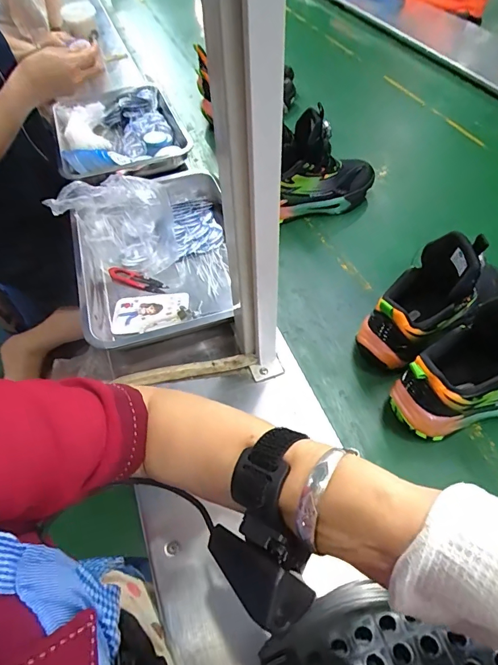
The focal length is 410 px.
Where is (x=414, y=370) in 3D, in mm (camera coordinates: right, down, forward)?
(173, 40, 425)

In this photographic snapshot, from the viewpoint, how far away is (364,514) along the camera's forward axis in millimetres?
188

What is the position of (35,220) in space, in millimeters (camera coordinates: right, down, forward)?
(-396, -207, 755)

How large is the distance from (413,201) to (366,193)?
43.5 centimetres

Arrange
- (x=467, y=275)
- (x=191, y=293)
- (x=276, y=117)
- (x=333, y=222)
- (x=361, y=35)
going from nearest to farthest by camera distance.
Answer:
(x=276, y=117), (x=467, y=275), (x=191, y=293), (x=333, y=222), (x=361, y=35)

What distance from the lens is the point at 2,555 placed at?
0.194 meters

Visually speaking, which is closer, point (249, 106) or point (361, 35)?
point (249, 106)

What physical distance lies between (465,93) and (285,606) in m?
1.350

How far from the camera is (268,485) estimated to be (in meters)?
0.222

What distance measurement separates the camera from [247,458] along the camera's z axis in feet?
0.795

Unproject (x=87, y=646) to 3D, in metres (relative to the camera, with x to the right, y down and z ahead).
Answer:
(-0.081, 0.158, 0.205)

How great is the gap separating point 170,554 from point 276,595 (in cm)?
24.0

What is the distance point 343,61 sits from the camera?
1.250 meters

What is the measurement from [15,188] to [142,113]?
37.5cm

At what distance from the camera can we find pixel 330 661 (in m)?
0.238

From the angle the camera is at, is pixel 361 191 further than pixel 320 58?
No

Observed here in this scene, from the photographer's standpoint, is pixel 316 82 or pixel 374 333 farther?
pixel 316 82

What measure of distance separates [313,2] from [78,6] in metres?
0.933

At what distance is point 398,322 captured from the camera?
485mm

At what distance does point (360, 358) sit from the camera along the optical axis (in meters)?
0.579

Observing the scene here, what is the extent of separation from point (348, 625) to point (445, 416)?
29.1 cm

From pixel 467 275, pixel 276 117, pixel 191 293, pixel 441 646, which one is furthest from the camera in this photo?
pixel 191 293

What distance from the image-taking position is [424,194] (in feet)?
3.600
